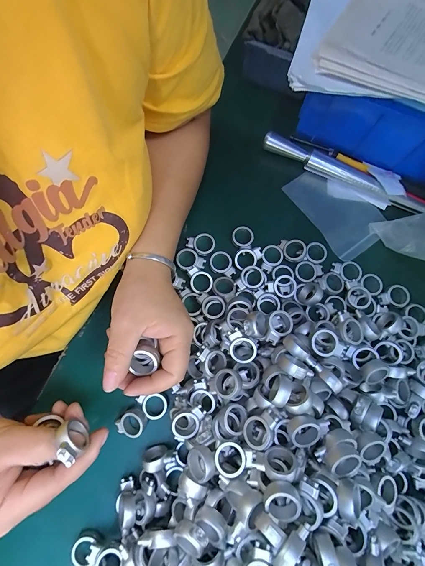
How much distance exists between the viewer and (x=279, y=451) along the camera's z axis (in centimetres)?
22.3

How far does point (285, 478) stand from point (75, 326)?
23.3 centimetres

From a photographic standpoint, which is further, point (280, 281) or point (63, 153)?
point (280, 281)

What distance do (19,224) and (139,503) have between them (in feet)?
0.85

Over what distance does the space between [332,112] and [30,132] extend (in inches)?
13.53

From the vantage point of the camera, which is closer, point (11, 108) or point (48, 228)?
point (11, 108)

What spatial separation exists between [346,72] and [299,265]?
191 millimetres

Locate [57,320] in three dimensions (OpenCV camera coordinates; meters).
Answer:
(-0.133, 0.032, 0.229)

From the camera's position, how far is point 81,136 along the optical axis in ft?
0.50

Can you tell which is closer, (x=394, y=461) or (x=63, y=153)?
(x=63, y=153)

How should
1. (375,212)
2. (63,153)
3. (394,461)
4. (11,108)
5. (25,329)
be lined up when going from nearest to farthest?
1. (11,108)
2. (63,153)
3. (25,329)
4. (394,461)
5. (375,212)

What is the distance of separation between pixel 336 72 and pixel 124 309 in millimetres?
297

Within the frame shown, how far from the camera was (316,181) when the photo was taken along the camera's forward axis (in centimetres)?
34.7

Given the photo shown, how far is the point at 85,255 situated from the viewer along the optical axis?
211 mm

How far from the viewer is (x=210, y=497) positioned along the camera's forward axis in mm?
226

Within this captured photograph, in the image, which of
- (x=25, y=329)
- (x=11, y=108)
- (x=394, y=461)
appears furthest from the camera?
(x=394, y=461)

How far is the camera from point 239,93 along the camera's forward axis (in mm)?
399

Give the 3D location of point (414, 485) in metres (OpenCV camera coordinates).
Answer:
(0.202, 0.203, 0.269)

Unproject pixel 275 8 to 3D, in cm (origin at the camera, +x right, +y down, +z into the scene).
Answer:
(8.1, -35.2, 34.4)

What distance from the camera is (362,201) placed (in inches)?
13.35

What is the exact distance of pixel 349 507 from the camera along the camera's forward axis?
0.20m

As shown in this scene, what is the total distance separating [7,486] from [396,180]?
1.578 ft

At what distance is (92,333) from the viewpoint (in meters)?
0.30
